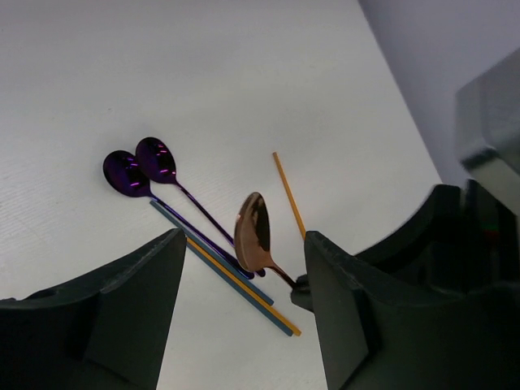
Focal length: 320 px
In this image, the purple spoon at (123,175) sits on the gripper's left.
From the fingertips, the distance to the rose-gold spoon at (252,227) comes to two centimetres.
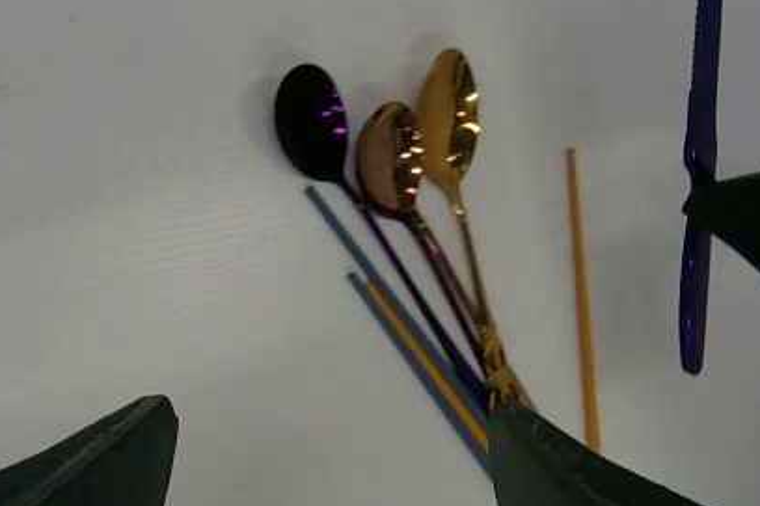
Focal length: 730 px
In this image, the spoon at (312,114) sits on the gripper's left.
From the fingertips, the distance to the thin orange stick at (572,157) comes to thirty-two centimetres.
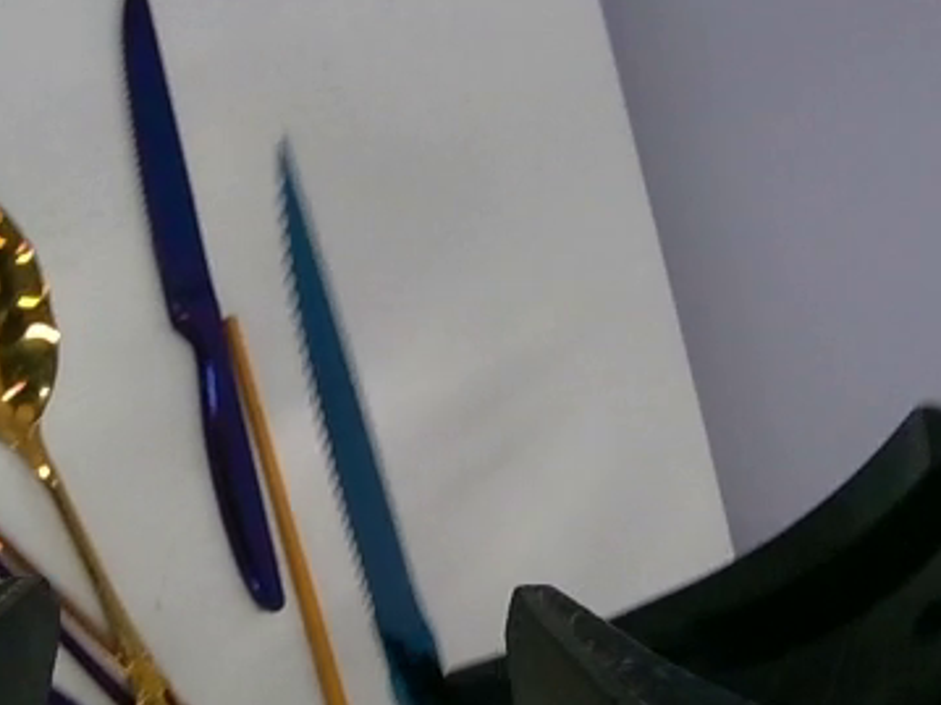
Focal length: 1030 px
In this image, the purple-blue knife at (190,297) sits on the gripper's left.
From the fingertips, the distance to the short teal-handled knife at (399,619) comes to six centimetres.
